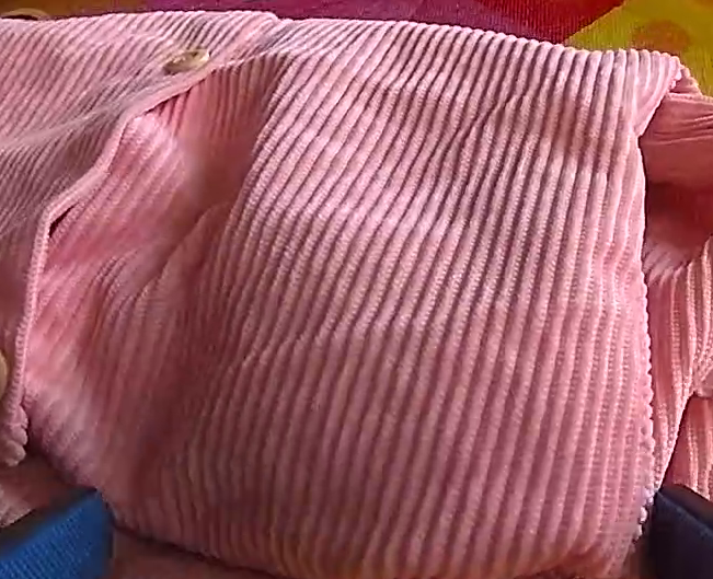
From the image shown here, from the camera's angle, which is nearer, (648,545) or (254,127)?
(648,545)

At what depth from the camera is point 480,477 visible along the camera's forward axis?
12.8 cm

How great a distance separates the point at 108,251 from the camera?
17.5 centimetres

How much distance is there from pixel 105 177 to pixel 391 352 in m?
0.084

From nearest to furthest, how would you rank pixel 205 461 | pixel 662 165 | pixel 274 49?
pixel 205 461 → pixel 662 165 → pixel 274 49

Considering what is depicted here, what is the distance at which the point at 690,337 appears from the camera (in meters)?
0.136

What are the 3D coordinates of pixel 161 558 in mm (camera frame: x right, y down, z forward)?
(-37, 50, 145)

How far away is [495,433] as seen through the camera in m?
0.130

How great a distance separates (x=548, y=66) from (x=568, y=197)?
0.045m

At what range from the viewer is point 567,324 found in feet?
0.461

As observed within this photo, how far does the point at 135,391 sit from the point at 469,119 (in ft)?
0.306

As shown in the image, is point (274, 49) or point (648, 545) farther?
point (274, 49)

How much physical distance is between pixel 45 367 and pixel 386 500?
7.7 cm

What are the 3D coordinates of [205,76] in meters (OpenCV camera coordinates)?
(-0.039, -0.055, 0.204)

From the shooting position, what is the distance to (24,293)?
0.516ft

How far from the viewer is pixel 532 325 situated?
0.459 ft

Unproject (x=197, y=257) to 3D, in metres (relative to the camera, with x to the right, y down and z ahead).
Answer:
(-0.033, -0.007, 0.168)

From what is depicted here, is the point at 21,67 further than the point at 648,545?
Yes

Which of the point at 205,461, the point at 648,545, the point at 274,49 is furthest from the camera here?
the point at 274,49

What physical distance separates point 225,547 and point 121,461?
0.095 feet

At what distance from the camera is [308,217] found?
0.160m

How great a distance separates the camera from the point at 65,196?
0.566 feet
